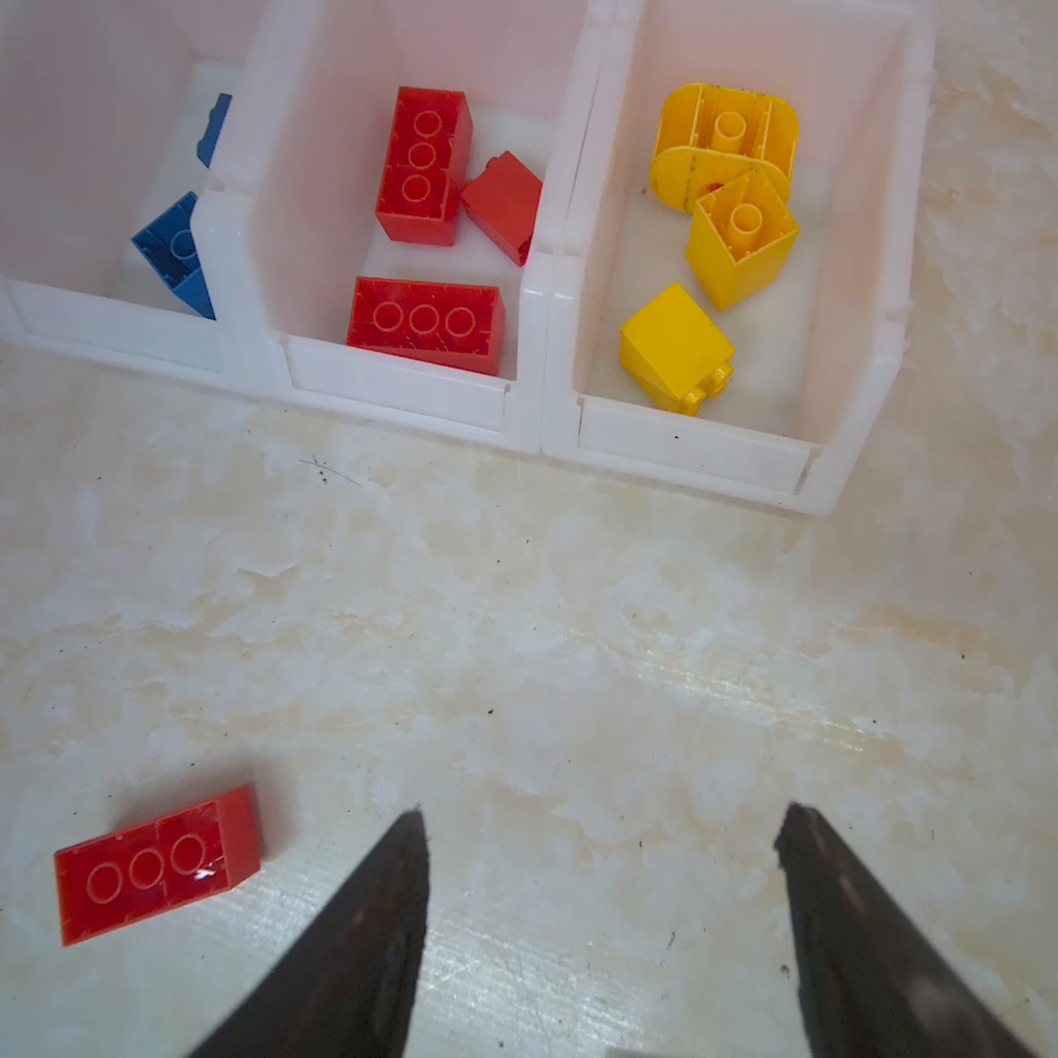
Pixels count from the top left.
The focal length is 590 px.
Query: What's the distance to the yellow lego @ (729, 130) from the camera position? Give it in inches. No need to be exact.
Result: 10
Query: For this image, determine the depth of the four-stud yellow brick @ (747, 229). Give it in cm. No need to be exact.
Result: 25
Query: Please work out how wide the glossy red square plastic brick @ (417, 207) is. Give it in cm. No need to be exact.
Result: 4
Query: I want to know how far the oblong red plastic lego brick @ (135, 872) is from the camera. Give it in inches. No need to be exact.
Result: 9
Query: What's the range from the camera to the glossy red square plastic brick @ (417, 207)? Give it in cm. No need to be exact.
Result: 27
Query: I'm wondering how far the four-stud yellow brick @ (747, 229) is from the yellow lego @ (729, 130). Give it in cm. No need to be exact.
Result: 4
